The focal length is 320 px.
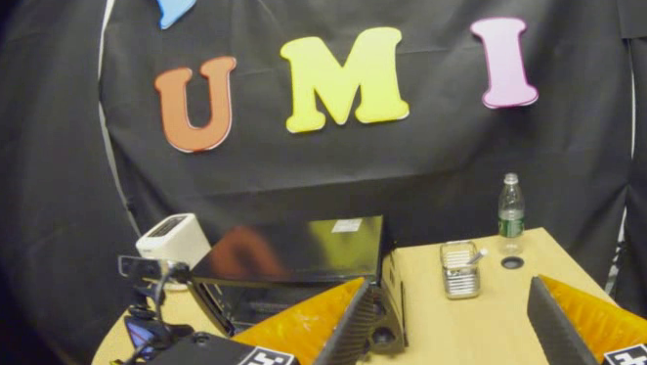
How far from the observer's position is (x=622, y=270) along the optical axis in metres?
0.74

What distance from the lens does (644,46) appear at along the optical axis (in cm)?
47.5

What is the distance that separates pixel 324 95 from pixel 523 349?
872 millimetres

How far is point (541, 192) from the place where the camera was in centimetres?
80.8

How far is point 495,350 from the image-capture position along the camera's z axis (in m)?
0.39

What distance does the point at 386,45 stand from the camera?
83.0cm

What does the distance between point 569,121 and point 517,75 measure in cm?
24.5

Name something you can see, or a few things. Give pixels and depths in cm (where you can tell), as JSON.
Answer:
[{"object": "small metal basket", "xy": [460, 270], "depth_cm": 57.1}, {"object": "water bottle", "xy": [510, 209]}]

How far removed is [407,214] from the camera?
925mm

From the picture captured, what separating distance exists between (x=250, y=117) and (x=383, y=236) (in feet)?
2.04

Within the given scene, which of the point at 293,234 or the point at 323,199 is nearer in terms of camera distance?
the point at 293,234

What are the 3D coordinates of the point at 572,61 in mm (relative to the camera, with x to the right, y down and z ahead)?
(735, -439, 667)

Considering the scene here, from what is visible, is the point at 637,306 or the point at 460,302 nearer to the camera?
the point at 460,302

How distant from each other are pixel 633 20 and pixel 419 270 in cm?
111.9

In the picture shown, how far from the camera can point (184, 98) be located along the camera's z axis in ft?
3.08

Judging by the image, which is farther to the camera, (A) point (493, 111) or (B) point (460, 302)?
(A) point (493, 111)

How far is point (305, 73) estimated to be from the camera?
0.90 metres

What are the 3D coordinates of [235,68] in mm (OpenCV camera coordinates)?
(-310, -383, 908)
